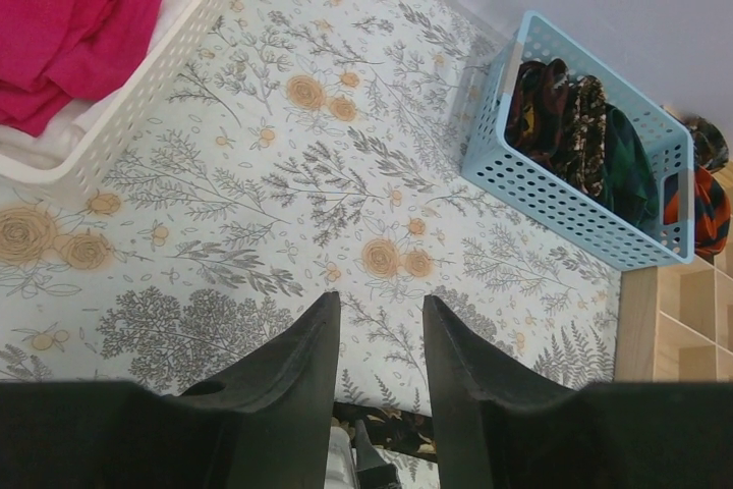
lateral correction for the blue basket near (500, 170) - Right
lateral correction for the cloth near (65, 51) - Left
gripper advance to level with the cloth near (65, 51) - 21cm
